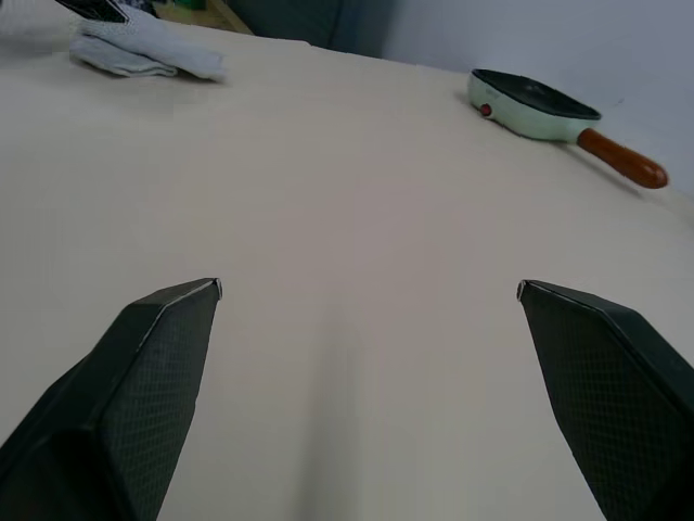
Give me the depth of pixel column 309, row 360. 0.185 meters
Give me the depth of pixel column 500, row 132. 0.578 meters
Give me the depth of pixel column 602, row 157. 0.547 meters
